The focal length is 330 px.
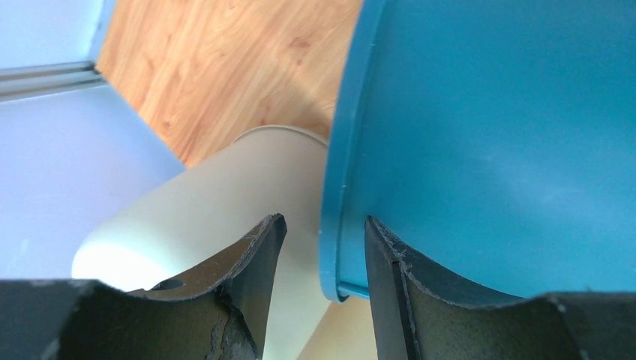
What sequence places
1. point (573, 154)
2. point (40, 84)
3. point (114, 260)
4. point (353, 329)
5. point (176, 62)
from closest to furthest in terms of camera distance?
point (573, 154) → point (114, 260) → point (353, 329) → point (176, 62) → point (40, 84)

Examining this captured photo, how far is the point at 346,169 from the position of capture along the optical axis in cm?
13.7

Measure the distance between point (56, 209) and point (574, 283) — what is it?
1.785 ft

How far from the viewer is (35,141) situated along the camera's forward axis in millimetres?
452

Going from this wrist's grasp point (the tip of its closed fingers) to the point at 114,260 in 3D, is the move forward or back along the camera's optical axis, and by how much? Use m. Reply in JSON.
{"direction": "forward", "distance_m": 0.089}

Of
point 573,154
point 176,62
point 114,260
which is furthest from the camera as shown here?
point 176,62

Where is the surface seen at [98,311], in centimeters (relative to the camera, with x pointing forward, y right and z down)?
(3.3, -2.3, 1.3)

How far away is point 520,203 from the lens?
0.131m

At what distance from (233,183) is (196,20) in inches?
9.21

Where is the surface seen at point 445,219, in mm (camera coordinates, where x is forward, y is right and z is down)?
(140, 53, 16)

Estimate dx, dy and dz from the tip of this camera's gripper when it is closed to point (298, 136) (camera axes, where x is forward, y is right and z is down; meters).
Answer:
(0.263, -0.030, -0.076)

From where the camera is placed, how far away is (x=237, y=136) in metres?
0.458

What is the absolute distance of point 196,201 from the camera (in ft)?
0.953

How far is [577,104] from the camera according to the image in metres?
0.115

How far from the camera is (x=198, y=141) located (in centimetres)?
49.4

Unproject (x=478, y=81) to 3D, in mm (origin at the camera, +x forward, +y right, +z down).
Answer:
(120, 58, -38)

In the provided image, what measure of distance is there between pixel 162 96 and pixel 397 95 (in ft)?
1.509

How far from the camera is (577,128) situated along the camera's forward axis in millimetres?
117

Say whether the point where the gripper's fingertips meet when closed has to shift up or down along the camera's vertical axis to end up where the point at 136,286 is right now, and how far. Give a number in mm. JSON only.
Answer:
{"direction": "down", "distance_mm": 59}

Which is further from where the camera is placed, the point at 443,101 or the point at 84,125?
the point at 84,125

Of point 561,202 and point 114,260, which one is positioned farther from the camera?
point 114,260

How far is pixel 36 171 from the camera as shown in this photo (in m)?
0.432

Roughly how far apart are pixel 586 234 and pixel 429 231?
6.0 centimetres

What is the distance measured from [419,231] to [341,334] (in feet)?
1.025

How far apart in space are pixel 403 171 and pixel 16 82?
1.940 ft

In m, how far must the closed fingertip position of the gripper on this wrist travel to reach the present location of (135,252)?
0.170

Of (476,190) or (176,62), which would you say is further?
(176,62)
